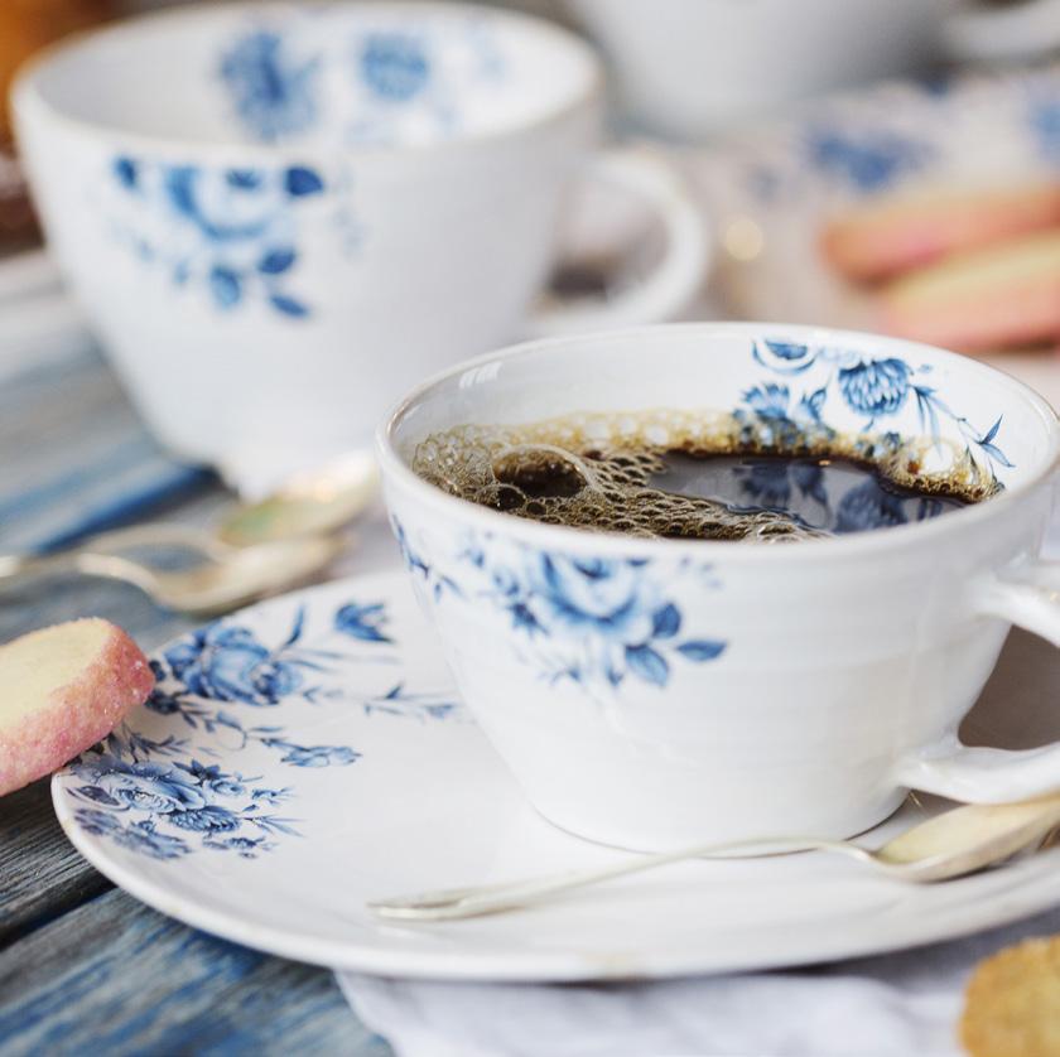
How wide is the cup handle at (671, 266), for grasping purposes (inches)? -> About 1.2 in.
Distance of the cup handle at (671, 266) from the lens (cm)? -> About 47.6 cm.
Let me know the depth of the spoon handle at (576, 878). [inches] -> About 11.1 in.
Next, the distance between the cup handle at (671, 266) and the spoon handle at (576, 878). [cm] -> About 21.8 cm.
